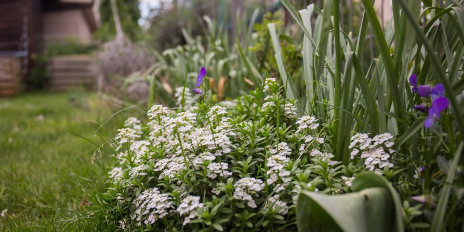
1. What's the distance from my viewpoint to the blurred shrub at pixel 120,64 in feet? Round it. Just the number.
16
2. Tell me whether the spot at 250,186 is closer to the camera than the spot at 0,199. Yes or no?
Yes.
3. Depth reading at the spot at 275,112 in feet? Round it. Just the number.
8
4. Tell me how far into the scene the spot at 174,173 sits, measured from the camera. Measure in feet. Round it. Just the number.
7
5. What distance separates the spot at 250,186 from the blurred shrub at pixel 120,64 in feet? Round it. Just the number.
10
